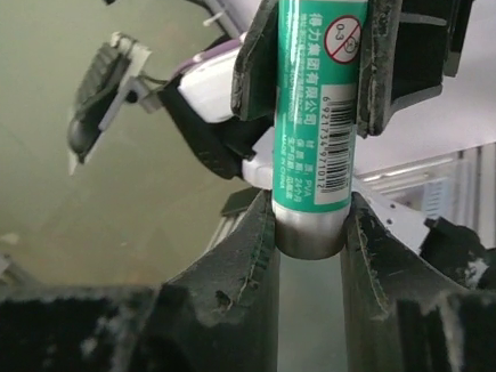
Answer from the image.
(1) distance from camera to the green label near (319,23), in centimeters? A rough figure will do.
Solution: The green label near (319,23) sits about 10 cm away.
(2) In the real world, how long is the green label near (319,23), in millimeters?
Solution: About 46 mm.
